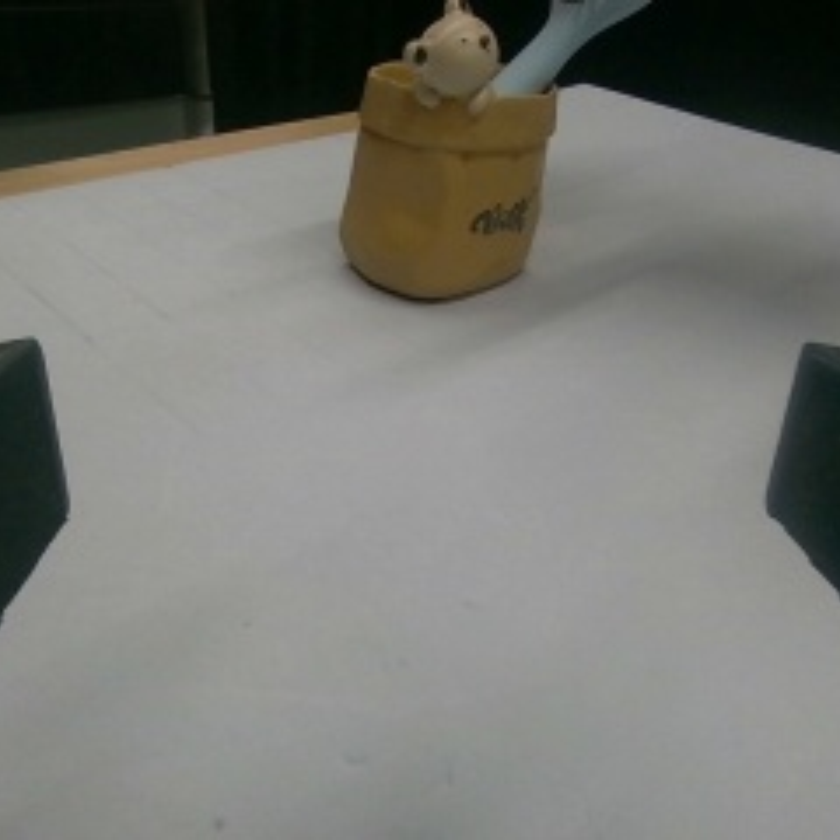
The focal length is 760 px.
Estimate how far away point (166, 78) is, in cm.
171.0
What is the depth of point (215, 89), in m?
1.761
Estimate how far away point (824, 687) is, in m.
0.168
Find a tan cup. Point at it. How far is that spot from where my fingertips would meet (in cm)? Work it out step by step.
Where the fingertips would meet: at (413, 388), depth: about 10.8 cm
Tan cup: at (442, 208), depth: about 28.2 cm
Ahead = object depth - fingertip depth = 28.2 - 10.8 = 17.4 cm
Right of the fingertips: about 1.9 cm
Down from the fingertips: about -7.5 cm
Total distance = sqrt(ahead^2 + right^2 + down^2) = sqrt(17.4^2 + 1.9^2 + (-7.5)^2) = 19.0 cm
